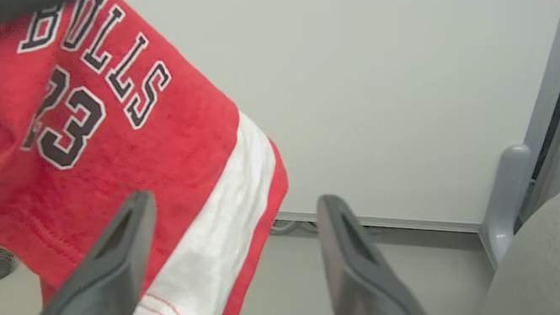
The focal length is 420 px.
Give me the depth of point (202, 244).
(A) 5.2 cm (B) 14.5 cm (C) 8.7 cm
B
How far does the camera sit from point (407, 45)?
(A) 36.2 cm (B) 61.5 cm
B
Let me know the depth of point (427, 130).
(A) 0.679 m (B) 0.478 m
A
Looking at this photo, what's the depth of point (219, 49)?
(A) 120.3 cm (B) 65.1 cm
B
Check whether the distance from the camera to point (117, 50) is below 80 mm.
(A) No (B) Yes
A
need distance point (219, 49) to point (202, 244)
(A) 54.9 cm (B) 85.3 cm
A
